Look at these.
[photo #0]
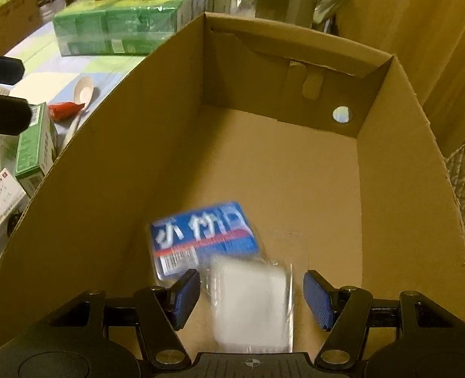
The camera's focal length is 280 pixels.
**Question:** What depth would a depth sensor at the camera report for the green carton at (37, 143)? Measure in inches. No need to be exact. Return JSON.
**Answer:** {"answer_in": 9}

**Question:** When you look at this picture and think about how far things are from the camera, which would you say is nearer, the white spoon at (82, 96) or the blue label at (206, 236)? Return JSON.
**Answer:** {"answer": "blue label"}

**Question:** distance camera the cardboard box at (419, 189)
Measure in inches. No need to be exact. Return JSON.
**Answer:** {"answer_in": 6}

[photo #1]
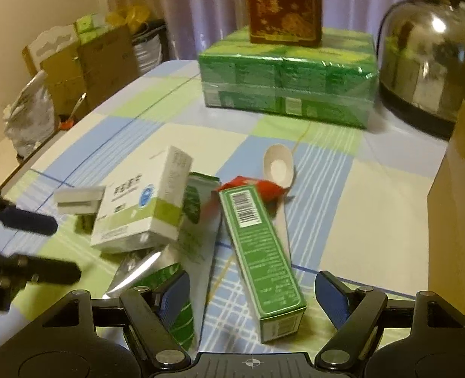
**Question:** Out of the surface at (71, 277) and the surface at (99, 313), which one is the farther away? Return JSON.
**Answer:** {"answer": "surface at (71, 277)"}

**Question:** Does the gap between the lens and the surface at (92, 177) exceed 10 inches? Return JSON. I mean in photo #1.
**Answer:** {"answer": true}

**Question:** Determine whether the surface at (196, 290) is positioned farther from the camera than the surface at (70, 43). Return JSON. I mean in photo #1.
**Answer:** {"answer": false}

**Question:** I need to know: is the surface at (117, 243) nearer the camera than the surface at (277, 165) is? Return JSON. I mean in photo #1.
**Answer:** {"answer": true}

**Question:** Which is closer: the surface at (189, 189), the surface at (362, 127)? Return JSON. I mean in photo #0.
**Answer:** {"answer": "surface at (189, 189)"}

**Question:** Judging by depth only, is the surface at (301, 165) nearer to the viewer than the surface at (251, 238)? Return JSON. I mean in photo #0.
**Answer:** {"answer": false}

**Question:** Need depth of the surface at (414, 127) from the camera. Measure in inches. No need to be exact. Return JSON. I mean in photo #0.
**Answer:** {"answer_in": 7}

